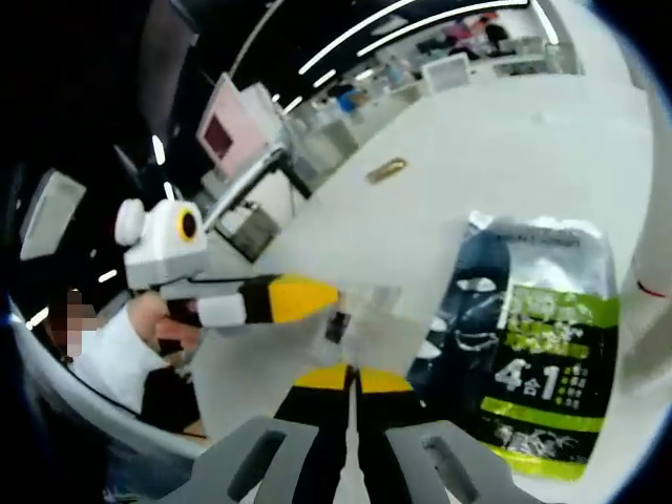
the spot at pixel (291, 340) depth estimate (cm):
19.2
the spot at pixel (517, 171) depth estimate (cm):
16.3
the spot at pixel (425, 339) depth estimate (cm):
12.1
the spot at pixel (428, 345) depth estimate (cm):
11.7
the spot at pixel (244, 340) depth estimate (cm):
23.9
